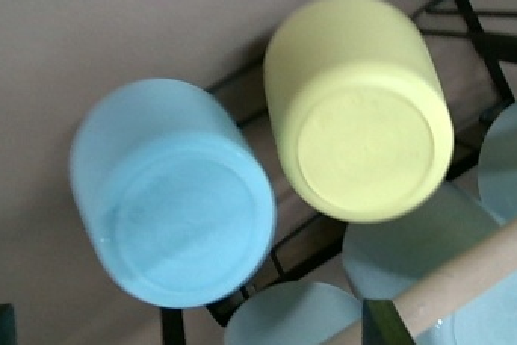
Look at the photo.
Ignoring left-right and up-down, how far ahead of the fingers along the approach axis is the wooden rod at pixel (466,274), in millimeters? 21 millimeters in the pointing direction.
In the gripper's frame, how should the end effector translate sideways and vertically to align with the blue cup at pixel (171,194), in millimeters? Shift 8 millimeters to the left and 28 millimeters up.
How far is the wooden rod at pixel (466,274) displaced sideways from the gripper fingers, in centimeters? That's 8.6 centimeters to the right.
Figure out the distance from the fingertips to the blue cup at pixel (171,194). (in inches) 1.5 inches, roughly.
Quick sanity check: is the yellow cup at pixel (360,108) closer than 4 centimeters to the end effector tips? No.
